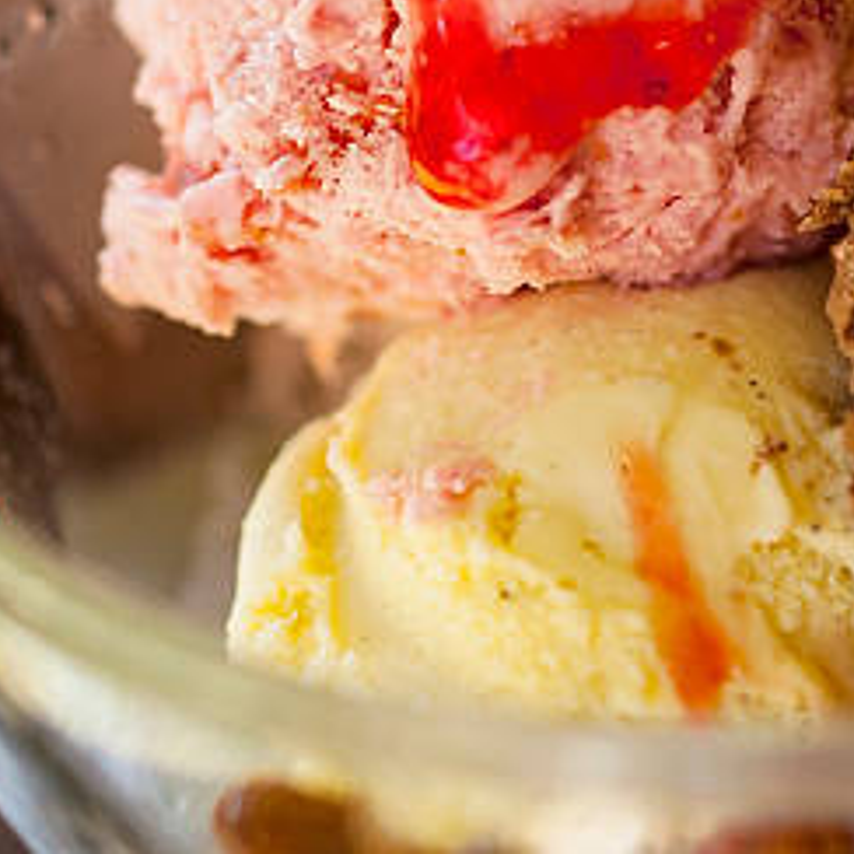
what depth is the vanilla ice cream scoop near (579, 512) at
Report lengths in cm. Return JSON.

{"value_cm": 24}

